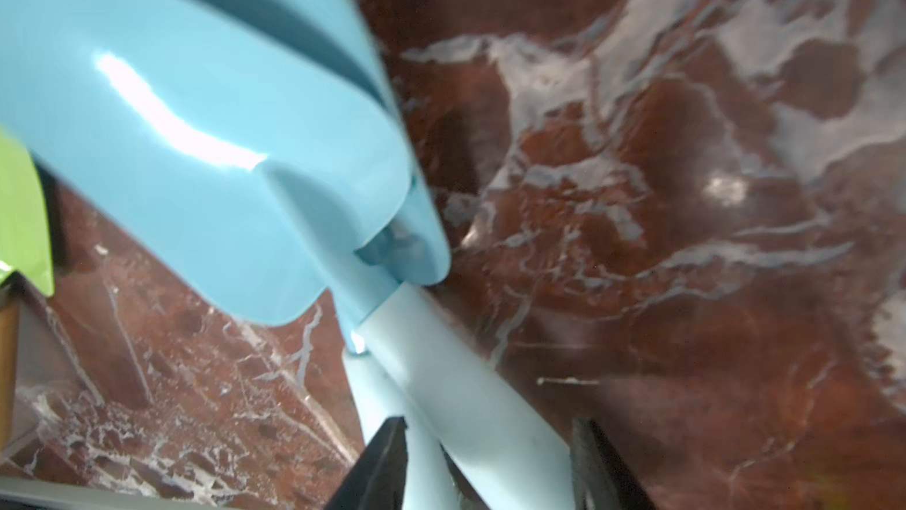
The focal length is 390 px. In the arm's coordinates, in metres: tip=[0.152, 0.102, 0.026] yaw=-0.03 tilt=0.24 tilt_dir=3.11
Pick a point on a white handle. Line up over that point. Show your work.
White handle: pixel (501, 441)
Where the gripper would land: (490, 432)
Gap right in the image: about 0.003 m
Gap up in the image: about -0.002 m
Image right, in the arm's axes = (cos(yaw), sin(yaw)) = (cos(-0.03), sin(-0.03)) = (1.000, -0.030)
Image up, in the arm's axes = (-sin(yaw), cos(yaw)) = (0.030, 1.000)
Move = gap right * image right + gap up * image up = 0.003 * (1.000, -0.030) + (-0.002) * (0.030, 1.000) = (0.003, -0.002) m
Goal = tip + move = (0.152, 0.102) + (0.003, -0.002) = (0.155, 0.100) m
Length of the move = sqrt(0.003^2 + (-0.002)^2) = 0.004 m
Lined up before the move (within 0.02 m)? 0.004 < 0.02, so yes
